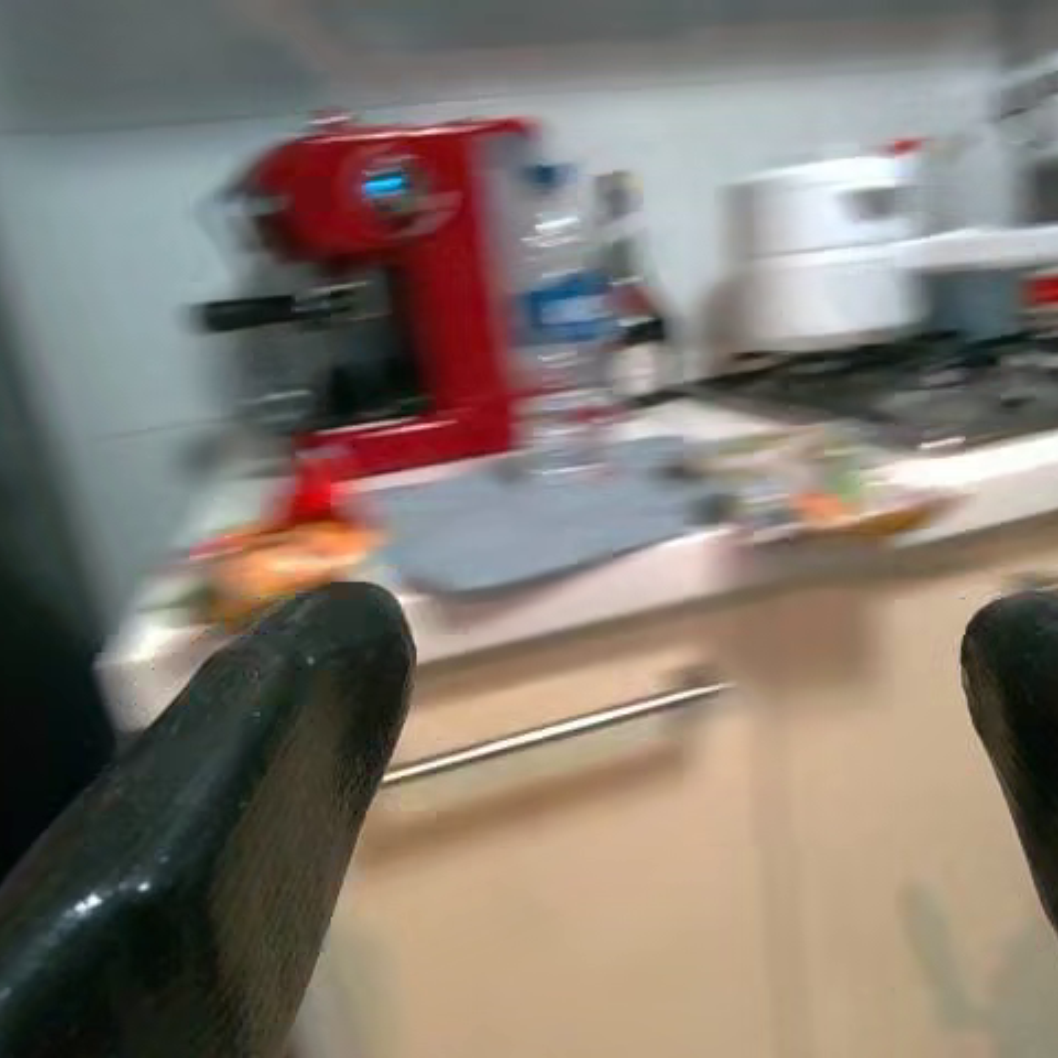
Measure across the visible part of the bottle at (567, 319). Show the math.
Real span ≈ 5.6 cm
Opposite edges: (524, 319), (610, 320)
Apparent span = sqrt((610 - 524)^2 + (320 - 319)^2) = 86 px
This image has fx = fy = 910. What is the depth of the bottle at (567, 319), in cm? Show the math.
Depth = focal length * real span / apparent span = 910 * 5.6 / 86 = 59.3 cm
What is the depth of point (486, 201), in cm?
75.5
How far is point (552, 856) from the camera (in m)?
0.526
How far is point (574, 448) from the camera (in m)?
0.601
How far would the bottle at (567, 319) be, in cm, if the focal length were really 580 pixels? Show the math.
Depth = focal length * real span / apparent span = 580 * 5.6 / 86 = 37.8 cm
